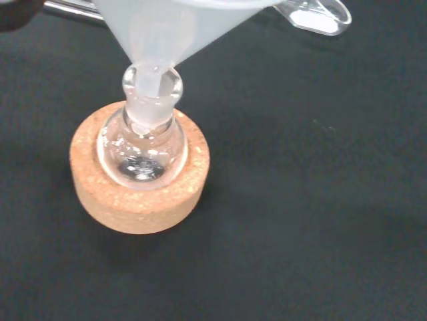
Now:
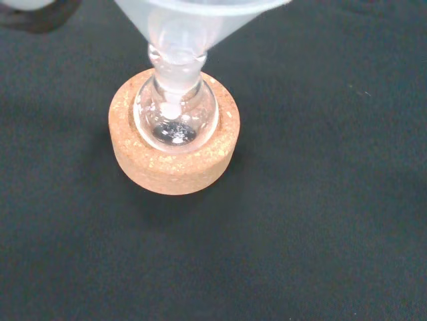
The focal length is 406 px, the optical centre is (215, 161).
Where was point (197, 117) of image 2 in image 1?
[165, 152]
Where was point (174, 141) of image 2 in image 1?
[141, 177]
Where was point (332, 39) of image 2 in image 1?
[296, 76]
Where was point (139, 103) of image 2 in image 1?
[105, 136]
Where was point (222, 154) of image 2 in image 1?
[191, 190]
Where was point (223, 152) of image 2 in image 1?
[192, 189]
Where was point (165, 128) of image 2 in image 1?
[131, 163]
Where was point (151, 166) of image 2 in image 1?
[116, 204]
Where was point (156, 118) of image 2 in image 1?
[122, 153]
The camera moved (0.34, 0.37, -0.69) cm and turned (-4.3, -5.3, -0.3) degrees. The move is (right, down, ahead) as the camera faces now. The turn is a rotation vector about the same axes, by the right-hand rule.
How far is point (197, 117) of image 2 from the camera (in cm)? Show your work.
Same point in image 1: (165, 152)
Lens distortion: small
With the camera's turn undone = (165, 152) rotated by (4.3, 5.3, 0.3) degrees = (203, 121)
Parallax in x = 203 - 197 = 6 px, too small to triangulate
Depth by eye: about 23.0 cm
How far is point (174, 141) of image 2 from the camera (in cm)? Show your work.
Same point in image 1: (141, 177)
Lens distortion: small
With the camera's turn undone = (141, 177) rotated by (4.3, 5.3, 0.3) degrees = (179, 146)
Parallax in x = 179 - 174 = 5 px, too small to triangulate
Depth by eye: about 23.0 cm
